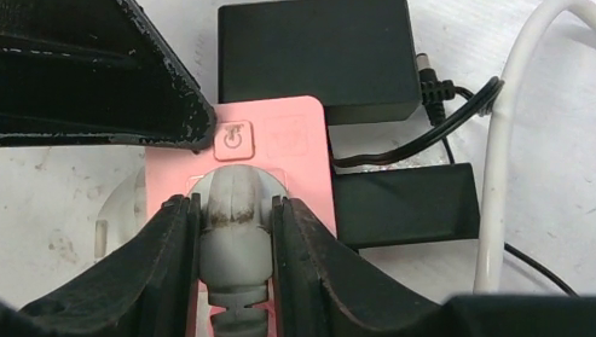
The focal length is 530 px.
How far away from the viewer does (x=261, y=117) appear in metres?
0.168

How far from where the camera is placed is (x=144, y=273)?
87 mm

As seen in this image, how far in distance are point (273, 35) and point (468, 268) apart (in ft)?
0.397

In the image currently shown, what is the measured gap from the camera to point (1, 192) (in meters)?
0.275

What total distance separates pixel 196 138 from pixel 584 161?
155 millimetres

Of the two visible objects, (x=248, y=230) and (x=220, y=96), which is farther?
(x=220, y=96)

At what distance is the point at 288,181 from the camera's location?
16.4cm

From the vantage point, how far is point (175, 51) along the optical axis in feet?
0.877

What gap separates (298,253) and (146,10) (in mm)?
218

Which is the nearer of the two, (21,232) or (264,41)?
(264,41)

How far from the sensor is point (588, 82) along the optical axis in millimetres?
223

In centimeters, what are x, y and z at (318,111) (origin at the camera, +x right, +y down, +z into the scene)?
(0.6, -1.8, 16.8)

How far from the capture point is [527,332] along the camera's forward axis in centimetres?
3.4

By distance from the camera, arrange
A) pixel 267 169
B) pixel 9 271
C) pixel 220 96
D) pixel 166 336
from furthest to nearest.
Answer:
1. pixel 9 271
2. pixel 220 96
3. pixel 267 169
4. pixel 166 336

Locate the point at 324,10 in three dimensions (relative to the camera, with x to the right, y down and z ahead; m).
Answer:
(0.009, -0.059, 0.194)

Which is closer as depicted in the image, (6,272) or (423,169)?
(423,169)

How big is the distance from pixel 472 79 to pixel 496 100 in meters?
0.024

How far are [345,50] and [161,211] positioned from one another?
97mm

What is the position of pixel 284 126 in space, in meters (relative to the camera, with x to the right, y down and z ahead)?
(-0.005, -0.014, 0.167)

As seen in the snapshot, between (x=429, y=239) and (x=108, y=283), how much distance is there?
0.125 m

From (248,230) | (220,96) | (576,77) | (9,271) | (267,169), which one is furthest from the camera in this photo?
(9,271)

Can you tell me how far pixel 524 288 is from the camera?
0.706 feet

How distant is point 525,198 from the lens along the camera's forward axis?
0.220 meters
